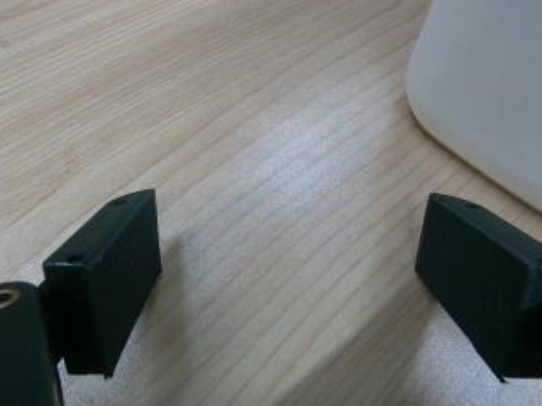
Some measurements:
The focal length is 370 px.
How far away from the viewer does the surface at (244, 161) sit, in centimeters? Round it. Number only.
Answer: 12
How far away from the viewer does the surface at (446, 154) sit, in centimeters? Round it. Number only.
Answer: 12
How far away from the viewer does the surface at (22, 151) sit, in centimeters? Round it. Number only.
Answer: 12
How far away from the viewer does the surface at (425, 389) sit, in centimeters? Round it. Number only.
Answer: 9
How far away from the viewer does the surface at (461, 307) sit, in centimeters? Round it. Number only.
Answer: 8
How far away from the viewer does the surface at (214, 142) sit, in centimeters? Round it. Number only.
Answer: 12
